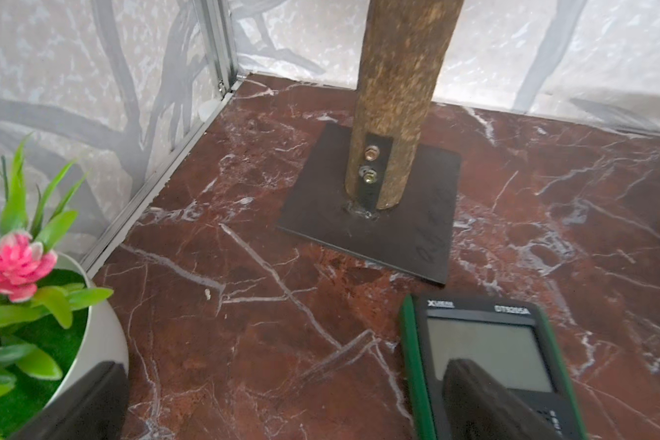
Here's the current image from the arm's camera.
1. Does the green-edged black multimeter appear on the left or right relative to the tool tip?
1) right
2) left
1) right
2. What's the approach-axis offset to the green-edged black multimeter from the fingertips?
1) 0.045m
2) 0.082m
2) 0.082m
